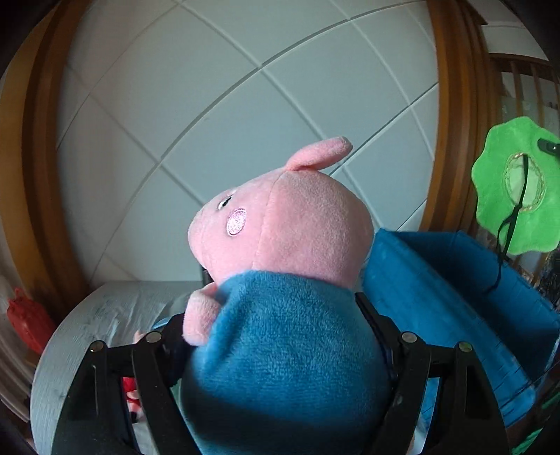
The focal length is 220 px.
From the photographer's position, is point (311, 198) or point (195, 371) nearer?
point (195, 371)

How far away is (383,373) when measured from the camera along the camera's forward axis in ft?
0.208

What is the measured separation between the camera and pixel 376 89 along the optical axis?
0.583m

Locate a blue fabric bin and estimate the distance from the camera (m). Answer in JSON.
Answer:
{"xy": [455, 301], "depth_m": 0.288}

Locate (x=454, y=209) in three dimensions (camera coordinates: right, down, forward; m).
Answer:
(0.762, -0.114, 0.704)

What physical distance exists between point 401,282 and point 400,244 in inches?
4.05

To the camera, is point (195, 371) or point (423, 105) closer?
point (195, 371)

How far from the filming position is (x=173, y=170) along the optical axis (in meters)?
0.621

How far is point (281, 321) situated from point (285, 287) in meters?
0.014

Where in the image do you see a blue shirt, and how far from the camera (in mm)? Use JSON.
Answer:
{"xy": [280, 280], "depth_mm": 84}

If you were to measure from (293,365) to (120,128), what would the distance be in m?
0.824

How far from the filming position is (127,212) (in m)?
0.646

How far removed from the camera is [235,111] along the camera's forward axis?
577mm

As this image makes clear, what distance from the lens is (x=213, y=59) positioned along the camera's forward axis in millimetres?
486

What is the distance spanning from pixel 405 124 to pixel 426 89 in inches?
9.22

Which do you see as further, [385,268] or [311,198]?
[385,268]

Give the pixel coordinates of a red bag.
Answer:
(25,322)

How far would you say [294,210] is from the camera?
0.297ft

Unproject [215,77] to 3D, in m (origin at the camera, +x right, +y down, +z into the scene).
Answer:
(-0.200, -0.497, 0.518)

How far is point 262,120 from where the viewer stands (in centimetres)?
60.4
